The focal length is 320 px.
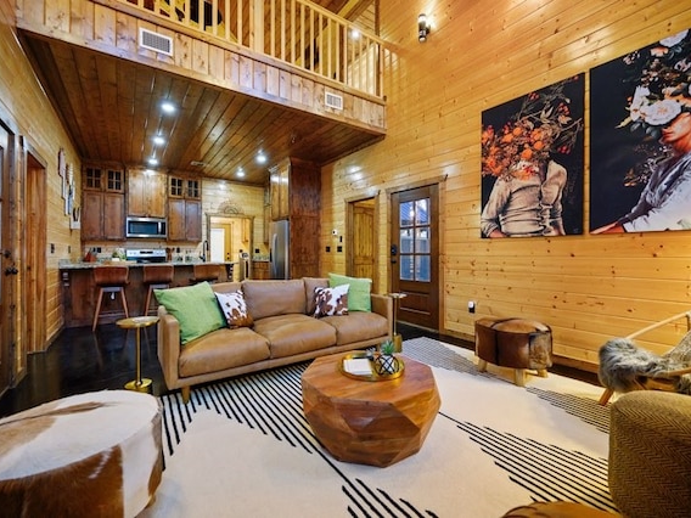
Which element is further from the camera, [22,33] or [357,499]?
[22,33]

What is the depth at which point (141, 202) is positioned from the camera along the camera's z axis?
6722 millimetres

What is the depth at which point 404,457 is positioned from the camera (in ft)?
5.54

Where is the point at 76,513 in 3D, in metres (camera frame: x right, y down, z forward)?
(-0.90, 0.85, 1.03)

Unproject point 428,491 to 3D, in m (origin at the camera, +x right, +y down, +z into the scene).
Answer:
(0.39, 1.09, 1.48)

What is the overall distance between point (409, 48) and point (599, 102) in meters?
2.89

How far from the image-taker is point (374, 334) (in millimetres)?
3298

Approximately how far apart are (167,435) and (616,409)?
7.70 ft

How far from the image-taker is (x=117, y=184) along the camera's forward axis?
257 inches

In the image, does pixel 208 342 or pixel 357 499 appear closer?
pixel 357 499

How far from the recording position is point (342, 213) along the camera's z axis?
6081mm

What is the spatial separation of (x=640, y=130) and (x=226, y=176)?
7503 mm

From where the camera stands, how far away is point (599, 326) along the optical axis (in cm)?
293

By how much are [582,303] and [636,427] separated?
212cm

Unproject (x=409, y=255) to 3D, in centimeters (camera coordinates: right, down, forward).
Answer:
(96, -5, 481)

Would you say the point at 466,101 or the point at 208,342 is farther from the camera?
the point at 466,101

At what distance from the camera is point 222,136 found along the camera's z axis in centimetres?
511

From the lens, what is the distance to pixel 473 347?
3693 mm

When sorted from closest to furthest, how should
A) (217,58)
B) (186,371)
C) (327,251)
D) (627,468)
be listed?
(627,468), (186,371), (217,58), (327,251)

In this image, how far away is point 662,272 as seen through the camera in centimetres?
258

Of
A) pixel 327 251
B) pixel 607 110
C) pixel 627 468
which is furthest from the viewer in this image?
pixel 327 251

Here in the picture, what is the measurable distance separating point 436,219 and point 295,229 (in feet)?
9.90

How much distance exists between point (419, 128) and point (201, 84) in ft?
9.44
